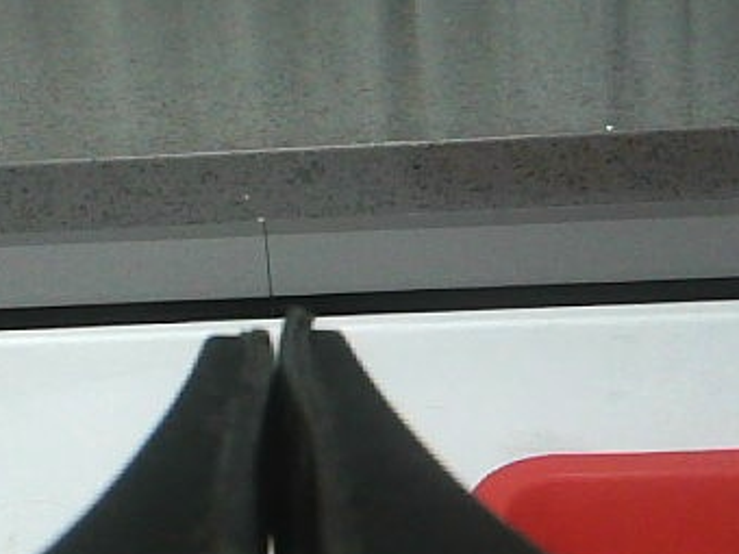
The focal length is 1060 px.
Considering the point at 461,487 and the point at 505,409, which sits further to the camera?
the point at 505,409

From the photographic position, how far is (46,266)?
56.6 cm

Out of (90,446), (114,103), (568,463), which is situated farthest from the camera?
(114,103)

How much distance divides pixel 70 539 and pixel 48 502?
392 mm

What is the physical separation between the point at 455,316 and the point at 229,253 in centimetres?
12.4

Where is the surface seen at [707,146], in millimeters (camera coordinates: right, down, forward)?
(164, -65, 536)

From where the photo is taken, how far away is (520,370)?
1.723 feet

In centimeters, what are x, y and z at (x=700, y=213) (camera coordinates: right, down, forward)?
(16.8, -3.3, 56.4)

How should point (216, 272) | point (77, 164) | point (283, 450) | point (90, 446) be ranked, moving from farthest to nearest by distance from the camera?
point (216, 272)
point (77, 164)
point (90, 446)
point (283, 450)

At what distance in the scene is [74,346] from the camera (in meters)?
0.559

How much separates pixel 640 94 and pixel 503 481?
0.888 ft

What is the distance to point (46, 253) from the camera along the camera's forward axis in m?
0.563

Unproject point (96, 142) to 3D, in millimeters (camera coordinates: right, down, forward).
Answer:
(-148, -72, 565)

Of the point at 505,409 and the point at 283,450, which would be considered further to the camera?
the point at 505,409

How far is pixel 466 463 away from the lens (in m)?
0.461

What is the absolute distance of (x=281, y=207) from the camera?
55.0 cm

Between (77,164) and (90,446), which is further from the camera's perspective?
(77,164)

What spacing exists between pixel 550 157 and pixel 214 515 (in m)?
0.476

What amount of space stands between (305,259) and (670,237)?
0.190 m

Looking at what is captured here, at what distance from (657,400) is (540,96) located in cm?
18.4

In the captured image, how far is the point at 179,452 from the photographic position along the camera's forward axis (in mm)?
91

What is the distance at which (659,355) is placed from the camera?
0.532 meters

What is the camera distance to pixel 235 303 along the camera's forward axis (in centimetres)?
58.7
